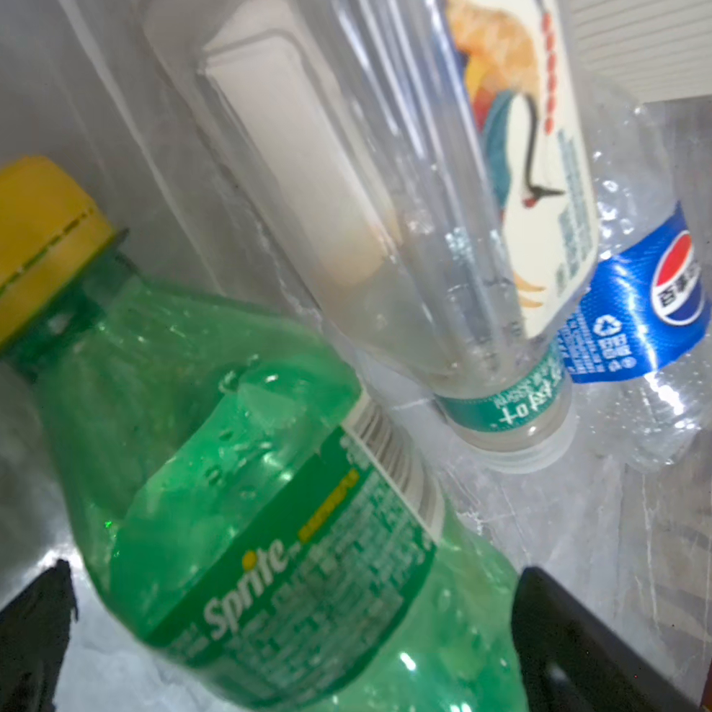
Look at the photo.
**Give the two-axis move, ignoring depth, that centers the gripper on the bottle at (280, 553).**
left by 0.0 in, then up by 0.9 in

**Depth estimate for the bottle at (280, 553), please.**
3.0 in

